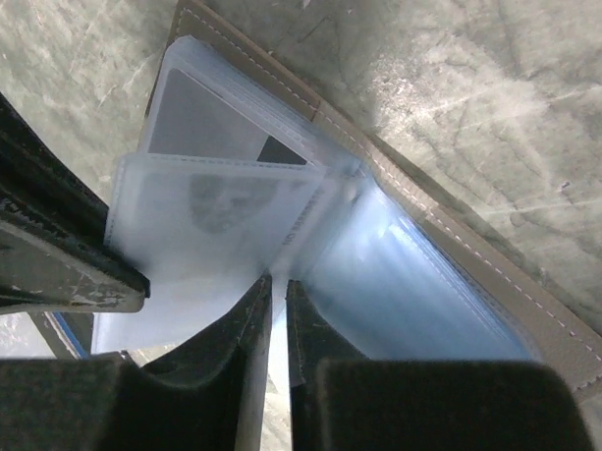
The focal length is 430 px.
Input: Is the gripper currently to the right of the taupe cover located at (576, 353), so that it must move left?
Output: no
